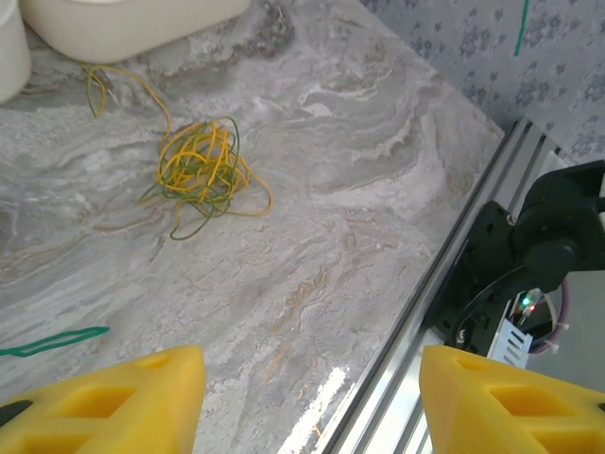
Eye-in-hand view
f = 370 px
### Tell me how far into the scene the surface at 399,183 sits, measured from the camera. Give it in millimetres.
approx. 422 mm

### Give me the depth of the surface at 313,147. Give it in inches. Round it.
approx. 16 in

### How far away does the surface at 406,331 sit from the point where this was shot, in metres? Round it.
approx. 0.35 m

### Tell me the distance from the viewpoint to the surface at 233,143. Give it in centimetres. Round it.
approx. 36 cm

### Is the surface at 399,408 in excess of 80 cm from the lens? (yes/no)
no

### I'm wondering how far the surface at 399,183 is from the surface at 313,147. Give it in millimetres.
approx. 107 mm

